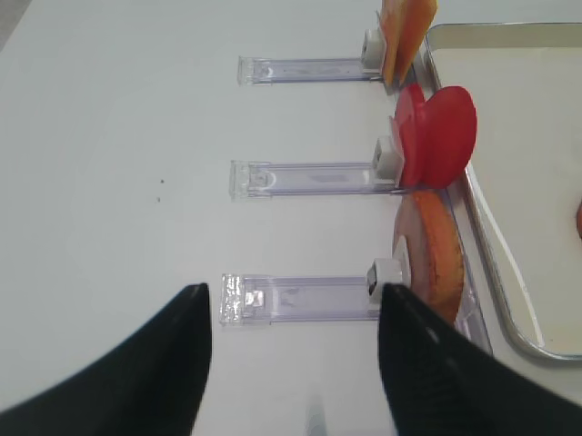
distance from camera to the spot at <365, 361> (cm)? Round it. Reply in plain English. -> In camera coordinates, the spot at <365, 361> has a depth of 28 cm.
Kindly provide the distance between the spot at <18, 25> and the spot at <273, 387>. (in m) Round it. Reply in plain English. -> In the real scene, the spot at <18, 25> and the spot at <273, 387> are separated by 0.47 m, point to point.
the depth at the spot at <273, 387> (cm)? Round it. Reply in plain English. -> The spot at <273, 387> is at a depth of 28 cm.
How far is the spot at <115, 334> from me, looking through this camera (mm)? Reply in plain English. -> From the lens, the spot at <115, 334> is about 299 mm away.
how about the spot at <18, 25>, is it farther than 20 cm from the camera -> Yes
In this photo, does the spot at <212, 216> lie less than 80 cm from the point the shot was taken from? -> Yes
